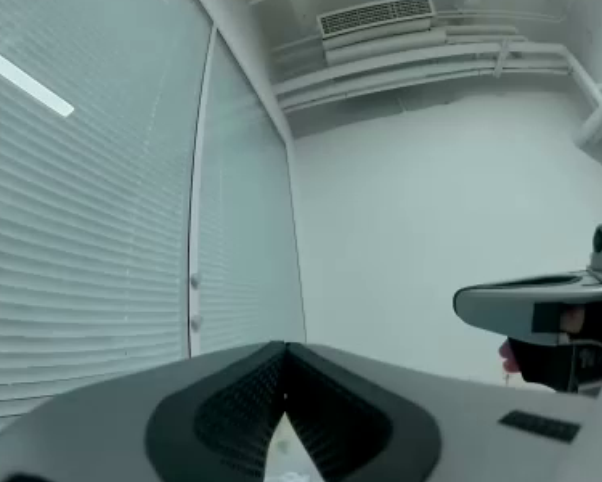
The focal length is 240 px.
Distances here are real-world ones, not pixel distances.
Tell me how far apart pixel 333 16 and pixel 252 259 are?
1787mm

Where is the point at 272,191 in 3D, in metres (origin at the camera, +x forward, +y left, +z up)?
(1.331, 0.161, 0.276)

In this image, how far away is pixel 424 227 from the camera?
1.55 m

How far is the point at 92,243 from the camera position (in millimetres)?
331

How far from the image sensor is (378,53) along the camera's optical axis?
1576mm

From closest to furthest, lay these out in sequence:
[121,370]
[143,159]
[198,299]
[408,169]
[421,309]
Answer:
[121,370]
[143,159]
[198,299]
[421,309]
[408,169]

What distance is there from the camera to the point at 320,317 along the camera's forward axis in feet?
4.98

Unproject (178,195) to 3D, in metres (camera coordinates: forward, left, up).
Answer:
(0.582, 0.320, 0.120)

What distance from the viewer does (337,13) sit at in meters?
1.33

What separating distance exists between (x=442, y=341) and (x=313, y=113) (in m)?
2.09

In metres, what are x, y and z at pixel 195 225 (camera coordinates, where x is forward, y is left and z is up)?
(0.621, 0.289, 0.040)

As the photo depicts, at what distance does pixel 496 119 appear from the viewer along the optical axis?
1.64 m

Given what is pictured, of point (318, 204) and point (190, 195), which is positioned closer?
point (190, 195)

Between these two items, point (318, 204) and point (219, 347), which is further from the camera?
point (318, 204)

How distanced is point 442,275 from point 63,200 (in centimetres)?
175.9

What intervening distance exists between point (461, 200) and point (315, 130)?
1.30 metres

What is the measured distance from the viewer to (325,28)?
1398 millimetres

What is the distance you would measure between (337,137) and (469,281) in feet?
4.84

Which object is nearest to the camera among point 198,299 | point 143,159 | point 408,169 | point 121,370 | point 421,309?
point 121,370

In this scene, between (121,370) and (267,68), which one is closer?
(121,370)

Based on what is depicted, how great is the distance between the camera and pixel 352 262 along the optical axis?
5.193ft

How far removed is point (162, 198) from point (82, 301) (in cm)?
30.4

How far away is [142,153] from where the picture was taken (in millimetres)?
464
